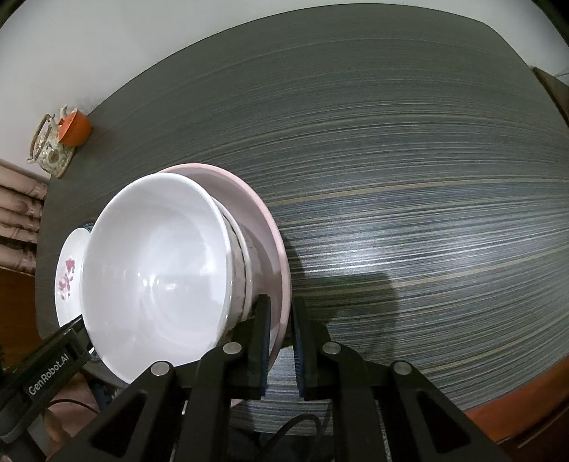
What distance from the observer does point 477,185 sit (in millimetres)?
158

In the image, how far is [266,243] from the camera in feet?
0.429

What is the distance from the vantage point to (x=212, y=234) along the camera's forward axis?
134mm

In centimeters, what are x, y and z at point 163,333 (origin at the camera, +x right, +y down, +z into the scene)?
(-8.0, 6.7, 13.0)

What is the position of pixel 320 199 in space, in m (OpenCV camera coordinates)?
(0.029, -0.025, 0.186)

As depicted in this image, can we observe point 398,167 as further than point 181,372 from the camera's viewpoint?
Yes

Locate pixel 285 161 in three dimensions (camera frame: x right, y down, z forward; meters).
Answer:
(0.001, -0.062, 0.202)

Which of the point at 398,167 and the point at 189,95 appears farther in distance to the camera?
the point at 189,95

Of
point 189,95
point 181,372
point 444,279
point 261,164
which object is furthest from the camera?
point 189,95

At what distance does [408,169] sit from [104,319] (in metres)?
0.254

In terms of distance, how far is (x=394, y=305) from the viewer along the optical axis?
154mm

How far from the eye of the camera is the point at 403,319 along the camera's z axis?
150 millimetres

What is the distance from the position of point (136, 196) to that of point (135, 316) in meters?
0.080

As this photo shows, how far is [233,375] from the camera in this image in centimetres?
6.6

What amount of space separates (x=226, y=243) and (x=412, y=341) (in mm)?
151

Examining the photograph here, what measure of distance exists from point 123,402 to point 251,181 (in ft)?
0.621

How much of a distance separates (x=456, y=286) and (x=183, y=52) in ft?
1.770

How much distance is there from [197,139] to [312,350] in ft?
0.804

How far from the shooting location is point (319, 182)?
0.623 ft

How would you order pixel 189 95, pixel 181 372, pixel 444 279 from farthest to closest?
pixel 189 95, pixel 444 279, pixel 181 372

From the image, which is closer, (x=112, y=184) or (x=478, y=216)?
(x=478, y=216)

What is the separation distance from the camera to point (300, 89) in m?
0.219

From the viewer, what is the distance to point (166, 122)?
10.55 inches
